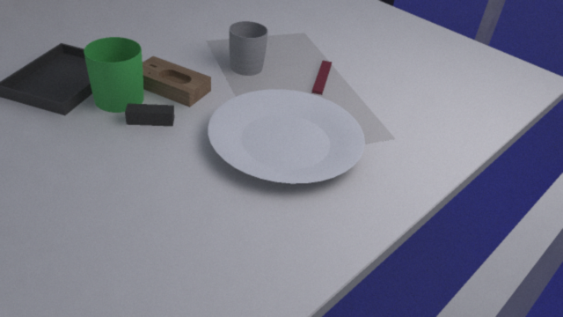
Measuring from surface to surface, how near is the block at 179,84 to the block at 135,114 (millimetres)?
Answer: 41
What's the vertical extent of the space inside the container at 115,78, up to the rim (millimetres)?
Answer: 92
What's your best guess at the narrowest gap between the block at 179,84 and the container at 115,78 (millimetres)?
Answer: 7
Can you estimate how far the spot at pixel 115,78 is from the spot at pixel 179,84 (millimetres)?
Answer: 116
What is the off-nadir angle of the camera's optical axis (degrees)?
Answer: 51
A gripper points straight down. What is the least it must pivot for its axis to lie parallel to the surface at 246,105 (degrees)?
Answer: 68
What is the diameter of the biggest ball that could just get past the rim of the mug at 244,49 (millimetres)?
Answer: 72
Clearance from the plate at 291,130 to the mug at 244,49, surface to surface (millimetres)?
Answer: 90
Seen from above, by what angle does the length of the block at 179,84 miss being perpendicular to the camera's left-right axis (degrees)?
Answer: 67
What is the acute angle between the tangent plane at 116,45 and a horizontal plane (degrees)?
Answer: 89
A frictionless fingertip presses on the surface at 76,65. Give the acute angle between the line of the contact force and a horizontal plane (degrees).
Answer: 90
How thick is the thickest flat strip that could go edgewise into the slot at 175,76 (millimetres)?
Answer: 34
